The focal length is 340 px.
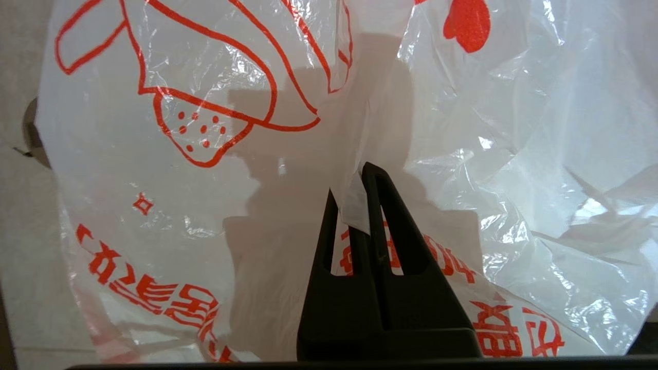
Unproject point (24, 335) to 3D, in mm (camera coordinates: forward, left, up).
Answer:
(287, 264, -125)

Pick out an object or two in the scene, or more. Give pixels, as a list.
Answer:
- new bag [205, 169]

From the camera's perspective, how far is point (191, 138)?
0.20 m

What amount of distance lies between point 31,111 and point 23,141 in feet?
0.08

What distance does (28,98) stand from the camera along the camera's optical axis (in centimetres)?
24.8

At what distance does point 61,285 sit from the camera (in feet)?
0.90

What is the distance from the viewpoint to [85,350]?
0.28 m

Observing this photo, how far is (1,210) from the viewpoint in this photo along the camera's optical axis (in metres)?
0.27

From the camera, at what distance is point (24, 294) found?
0.28 meters

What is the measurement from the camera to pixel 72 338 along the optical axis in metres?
0.28

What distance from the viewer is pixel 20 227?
10.54 inches

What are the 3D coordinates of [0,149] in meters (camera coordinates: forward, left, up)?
(0.257, 0.256, 0.032)
